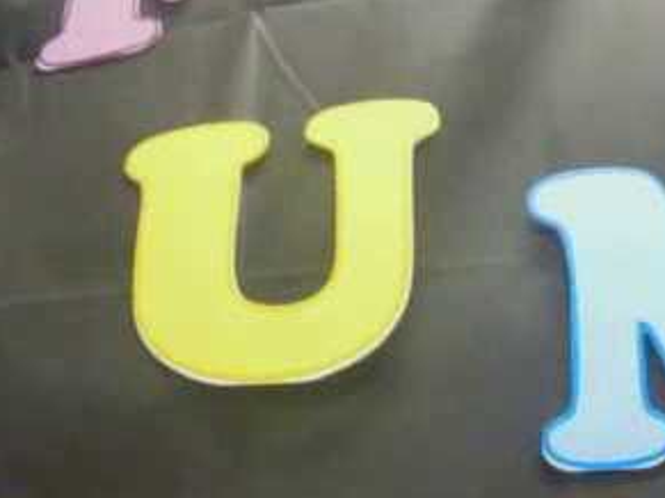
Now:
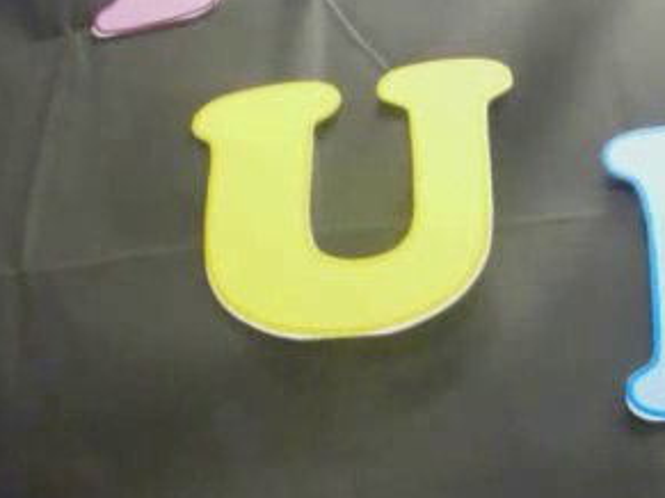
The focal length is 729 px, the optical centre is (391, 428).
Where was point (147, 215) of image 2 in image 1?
[81, 255]
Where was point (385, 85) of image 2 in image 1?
[313, 126]
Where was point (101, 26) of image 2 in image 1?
[45, 59]
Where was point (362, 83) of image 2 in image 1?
[292, 123]
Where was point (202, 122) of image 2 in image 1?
[134, 161]
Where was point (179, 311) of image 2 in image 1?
[109, 352]
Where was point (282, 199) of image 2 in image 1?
[208, 243]
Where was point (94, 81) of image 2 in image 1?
[36, 115]
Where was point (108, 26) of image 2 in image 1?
[52, 59]
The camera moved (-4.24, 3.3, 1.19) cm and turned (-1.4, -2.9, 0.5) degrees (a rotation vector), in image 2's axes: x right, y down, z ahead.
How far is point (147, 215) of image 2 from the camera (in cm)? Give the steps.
In image 1: (81, 255)
Lens distortion: too large to triangulate
Estimated depth ~ 76.3 cm
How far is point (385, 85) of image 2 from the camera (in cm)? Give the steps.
In image 1: (313, 126)
Lens distortion: too large to triangulate
Estimated depth ~ 72.0 cm
